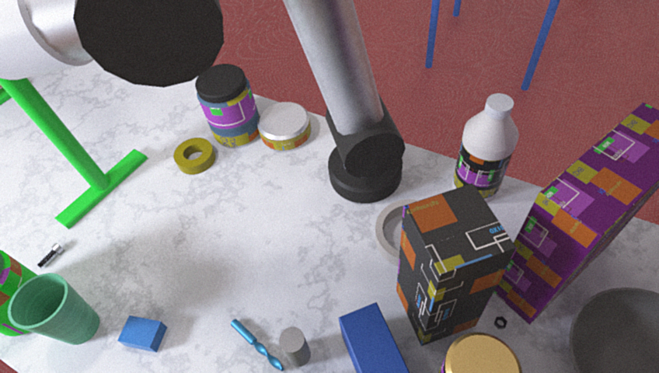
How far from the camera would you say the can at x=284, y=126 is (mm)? 707 mm
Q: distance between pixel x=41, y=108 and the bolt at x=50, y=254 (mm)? 212 mm
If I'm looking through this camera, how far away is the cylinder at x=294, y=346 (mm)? 477 mm
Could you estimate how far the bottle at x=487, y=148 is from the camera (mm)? 538 mm
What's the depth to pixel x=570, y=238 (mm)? 387 mm
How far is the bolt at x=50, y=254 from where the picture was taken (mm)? 632 mm
